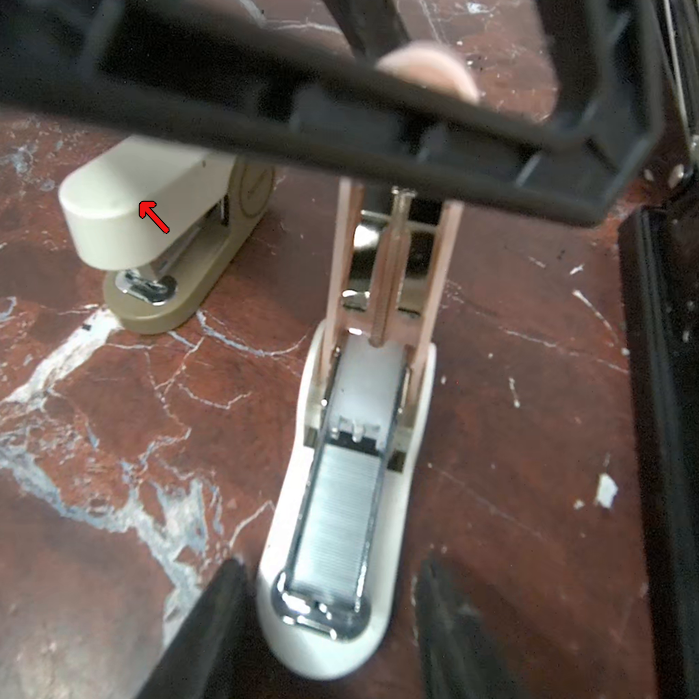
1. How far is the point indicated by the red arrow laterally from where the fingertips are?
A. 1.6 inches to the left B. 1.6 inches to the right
A.
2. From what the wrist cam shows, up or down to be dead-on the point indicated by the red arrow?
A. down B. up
B.
